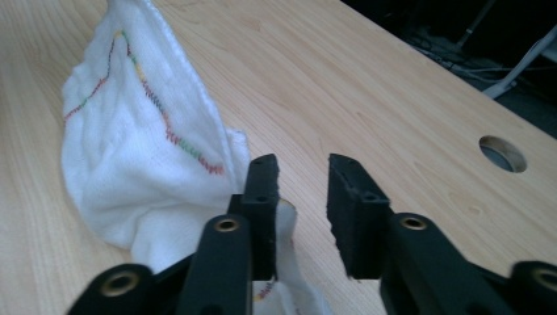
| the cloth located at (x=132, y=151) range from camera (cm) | 14 |
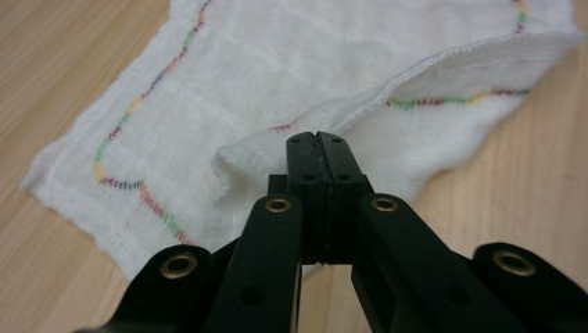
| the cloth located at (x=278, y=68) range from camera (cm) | 19 |
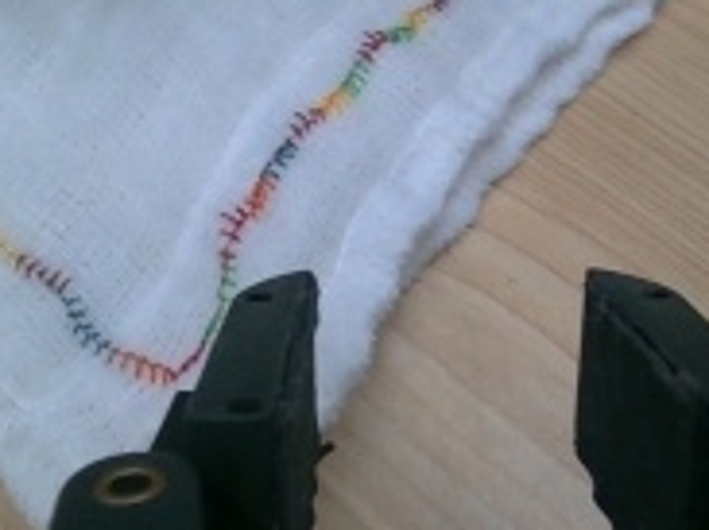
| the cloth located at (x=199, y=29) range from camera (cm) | 18 |
